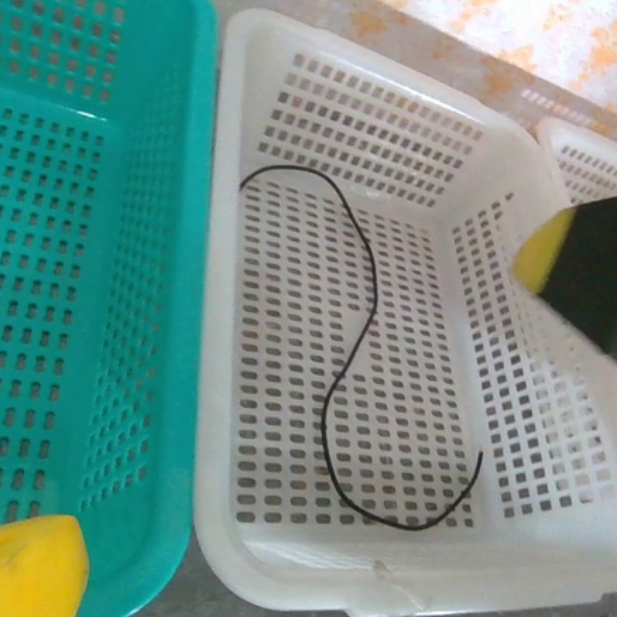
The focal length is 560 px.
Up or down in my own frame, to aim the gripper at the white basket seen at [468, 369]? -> down
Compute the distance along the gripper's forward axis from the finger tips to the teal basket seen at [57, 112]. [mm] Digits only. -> 318
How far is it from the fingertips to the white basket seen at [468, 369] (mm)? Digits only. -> 352
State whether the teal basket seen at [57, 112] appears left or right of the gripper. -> left
